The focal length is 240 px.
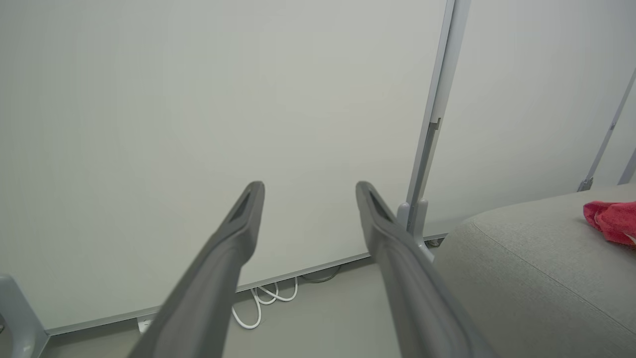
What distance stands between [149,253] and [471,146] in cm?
93.8

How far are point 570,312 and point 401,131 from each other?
1.543 feet

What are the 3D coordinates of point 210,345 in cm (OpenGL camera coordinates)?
(-2.5, -4.2, -5.7)

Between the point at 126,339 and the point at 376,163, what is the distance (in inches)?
29.97

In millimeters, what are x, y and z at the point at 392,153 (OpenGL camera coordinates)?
(209, 49, -665)

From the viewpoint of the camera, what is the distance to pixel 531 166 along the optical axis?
37.87 inches

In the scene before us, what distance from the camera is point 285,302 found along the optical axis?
69.0cm

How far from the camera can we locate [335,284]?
0.75 metres

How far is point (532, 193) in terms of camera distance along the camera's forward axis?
3.428 feet

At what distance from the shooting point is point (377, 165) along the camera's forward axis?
66.1cm

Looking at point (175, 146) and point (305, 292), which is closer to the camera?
point (175, 146)

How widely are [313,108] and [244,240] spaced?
0.48 metres

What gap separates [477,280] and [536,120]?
75.8cm

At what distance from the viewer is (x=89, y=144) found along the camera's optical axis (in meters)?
0.41

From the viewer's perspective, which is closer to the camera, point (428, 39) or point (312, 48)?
point (312, 48)

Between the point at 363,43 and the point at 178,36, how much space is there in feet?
1.18

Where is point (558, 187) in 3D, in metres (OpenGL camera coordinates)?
(1.174, -0.077, -1.124)

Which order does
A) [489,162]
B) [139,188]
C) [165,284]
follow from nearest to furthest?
[139,188]
[165,284]
[489,162]

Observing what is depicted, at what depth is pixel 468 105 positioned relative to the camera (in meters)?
0.70

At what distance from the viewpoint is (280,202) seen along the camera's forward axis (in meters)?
0.59

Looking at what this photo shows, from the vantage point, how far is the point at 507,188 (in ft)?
3.12

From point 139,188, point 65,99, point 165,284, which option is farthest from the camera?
point 165,284

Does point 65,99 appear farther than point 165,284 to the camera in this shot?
No
